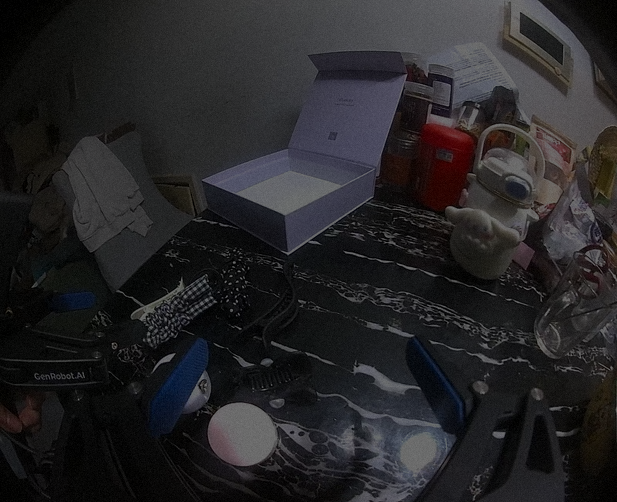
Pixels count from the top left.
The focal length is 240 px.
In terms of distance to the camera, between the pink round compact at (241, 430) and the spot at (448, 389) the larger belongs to the pink round compact at (241, 430).
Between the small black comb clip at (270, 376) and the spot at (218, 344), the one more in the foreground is the small black comb clip at (270, 376).
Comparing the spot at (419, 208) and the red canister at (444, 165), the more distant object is the spot at (419, 208).
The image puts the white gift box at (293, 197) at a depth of 42.8 centimetres.
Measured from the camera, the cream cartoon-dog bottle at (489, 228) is 19.8 centimetres away.
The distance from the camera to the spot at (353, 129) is 40.1 centimetres.
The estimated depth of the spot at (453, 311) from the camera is 22.9 centimetres.
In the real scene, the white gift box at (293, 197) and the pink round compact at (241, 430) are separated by 38.4 centimetres, point to point.
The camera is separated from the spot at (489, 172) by 19.0 centimetres.
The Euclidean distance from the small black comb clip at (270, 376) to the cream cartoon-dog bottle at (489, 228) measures 26.0 centimetres.
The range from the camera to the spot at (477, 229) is 21.1 centimetres.
